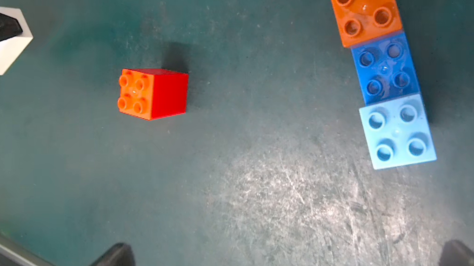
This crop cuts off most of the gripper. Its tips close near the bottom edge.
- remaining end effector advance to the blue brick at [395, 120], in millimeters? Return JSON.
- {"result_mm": 77}
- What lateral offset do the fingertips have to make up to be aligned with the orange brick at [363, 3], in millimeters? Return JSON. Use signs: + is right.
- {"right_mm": 46}
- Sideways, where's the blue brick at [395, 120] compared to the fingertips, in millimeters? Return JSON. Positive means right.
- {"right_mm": 61}
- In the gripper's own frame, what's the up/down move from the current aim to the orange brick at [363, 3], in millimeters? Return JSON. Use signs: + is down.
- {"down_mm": -51}
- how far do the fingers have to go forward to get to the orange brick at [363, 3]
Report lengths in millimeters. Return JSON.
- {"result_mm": 106}
